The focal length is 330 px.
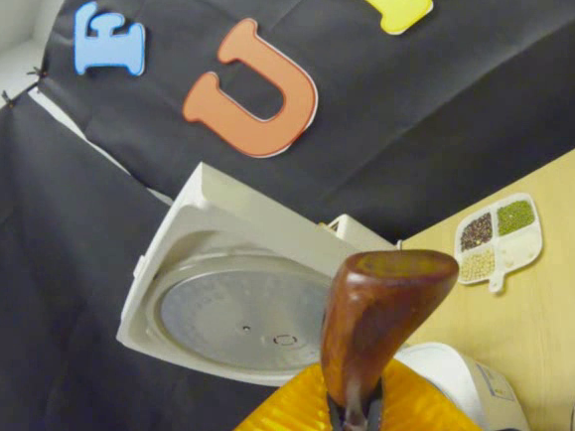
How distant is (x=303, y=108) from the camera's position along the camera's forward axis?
0.650 metres

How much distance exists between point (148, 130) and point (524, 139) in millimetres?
872

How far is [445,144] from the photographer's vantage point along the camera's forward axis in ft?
1.879

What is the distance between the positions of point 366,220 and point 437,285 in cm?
71.5

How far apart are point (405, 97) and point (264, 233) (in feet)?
1.727

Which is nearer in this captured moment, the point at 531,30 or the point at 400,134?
the point at 531,30

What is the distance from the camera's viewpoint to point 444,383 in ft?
0.669

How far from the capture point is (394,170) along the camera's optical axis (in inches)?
25.81

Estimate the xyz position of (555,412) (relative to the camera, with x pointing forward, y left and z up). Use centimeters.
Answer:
(17.9, -26.7, -23.8)

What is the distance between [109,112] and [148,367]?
0.851 metres

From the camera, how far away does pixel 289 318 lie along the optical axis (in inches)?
8.98

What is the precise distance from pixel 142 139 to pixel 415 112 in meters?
0.666

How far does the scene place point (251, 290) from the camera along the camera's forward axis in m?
0.206

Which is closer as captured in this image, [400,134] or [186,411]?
[400,134]

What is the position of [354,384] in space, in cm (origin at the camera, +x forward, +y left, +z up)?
(8.9, -1.9, -6.3)

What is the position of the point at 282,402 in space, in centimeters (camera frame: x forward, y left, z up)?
(9.5, 0.5, -7.4)

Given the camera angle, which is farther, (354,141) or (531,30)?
(354,141)

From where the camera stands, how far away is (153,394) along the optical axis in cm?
78.5

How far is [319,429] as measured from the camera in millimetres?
77

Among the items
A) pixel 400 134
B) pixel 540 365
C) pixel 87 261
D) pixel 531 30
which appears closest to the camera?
pixel 540 365

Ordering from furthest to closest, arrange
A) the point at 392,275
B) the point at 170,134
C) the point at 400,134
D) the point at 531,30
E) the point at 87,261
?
the point at 87,261, the point at 170,134, the point at 400,134, the point at 531,30, the point at 392,275

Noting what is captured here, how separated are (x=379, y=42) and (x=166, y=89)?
20.29 inches

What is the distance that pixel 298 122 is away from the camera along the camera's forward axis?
2.214 feet
